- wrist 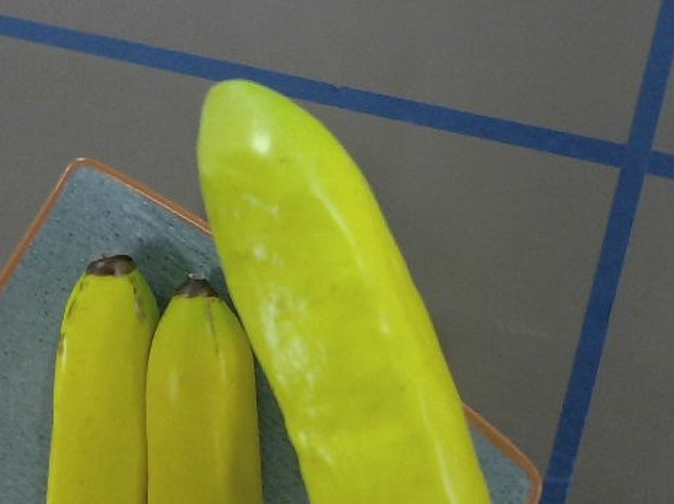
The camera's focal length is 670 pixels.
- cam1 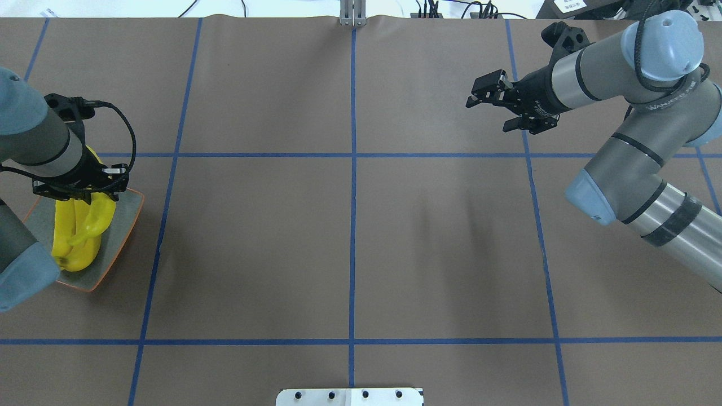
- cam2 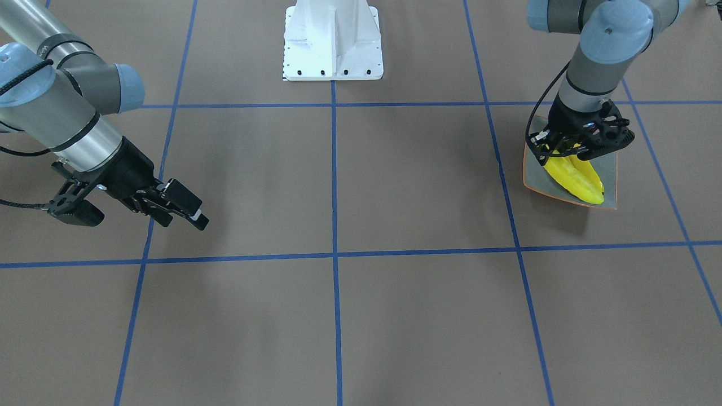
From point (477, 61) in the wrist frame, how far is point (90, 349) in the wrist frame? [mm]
197 mm.
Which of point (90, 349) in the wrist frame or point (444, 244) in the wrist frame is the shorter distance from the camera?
Point (90, 349) in the wrist frame.
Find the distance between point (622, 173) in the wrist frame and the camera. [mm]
278 mm.
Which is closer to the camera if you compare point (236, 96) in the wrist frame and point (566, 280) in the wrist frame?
Point (236, 96) in the wrist frame.
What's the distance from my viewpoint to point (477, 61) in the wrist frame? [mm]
295 mm.
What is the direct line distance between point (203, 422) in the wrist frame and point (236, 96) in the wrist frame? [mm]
114 mm.
